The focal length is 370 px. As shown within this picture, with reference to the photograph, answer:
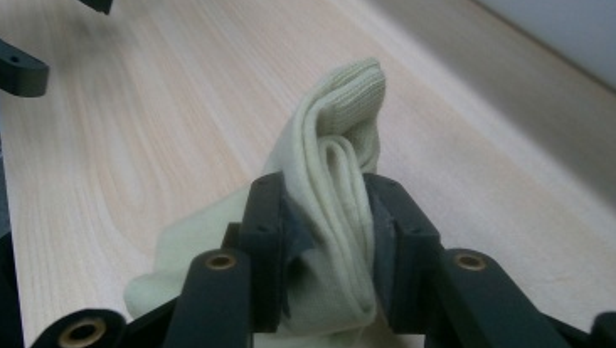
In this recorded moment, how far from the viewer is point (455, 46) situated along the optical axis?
15.8 cm

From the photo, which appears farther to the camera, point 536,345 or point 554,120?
point 554,120

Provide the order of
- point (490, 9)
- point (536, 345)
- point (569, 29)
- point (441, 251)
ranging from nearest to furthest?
point (536, 345), point (441, 251), point (569, 29), point (490, 9)

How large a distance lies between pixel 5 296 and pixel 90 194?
15.2cm

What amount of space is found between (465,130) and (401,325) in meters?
0.09

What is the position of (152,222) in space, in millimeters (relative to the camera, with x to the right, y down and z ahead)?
(-67, 21, 152)

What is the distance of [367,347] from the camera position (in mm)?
101

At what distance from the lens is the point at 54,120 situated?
19.6 cm

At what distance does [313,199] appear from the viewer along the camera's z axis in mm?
85

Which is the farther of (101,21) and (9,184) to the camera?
(101,21)

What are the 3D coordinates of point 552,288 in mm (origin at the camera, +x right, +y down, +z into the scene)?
(73, 34, 112)

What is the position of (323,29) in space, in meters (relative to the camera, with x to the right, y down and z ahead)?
(0.008, -0.071, 0.180)

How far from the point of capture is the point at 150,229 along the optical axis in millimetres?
151

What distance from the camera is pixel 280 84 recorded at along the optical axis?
171 mm

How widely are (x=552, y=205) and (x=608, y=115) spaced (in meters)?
0.04

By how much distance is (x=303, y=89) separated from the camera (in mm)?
166

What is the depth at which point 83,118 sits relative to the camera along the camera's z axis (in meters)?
0.19

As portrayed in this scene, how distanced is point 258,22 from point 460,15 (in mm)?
98

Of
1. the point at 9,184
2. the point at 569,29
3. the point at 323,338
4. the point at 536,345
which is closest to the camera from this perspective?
the point at 536,345

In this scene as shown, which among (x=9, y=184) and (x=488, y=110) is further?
(x=9, y=184)

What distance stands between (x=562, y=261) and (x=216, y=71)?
0.535ft

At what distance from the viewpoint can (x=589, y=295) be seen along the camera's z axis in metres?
0.11
